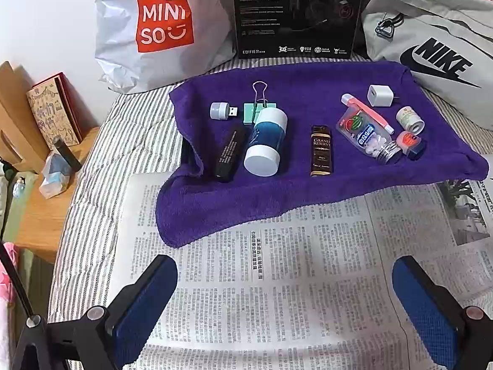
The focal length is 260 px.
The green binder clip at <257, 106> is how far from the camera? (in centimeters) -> It's 31.2 centimeters away.
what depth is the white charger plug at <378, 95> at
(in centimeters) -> Approximately 32.7 centimeters.
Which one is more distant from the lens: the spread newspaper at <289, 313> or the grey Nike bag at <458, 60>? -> I think the grey Nike bag.
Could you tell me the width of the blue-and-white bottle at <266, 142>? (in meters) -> About 0.034 meters across.
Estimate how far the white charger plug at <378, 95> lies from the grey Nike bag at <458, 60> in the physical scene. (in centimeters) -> I'd say 15.9 centimeters.
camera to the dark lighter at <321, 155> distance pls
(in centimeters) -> Its depth is about 28.0 centimeters.
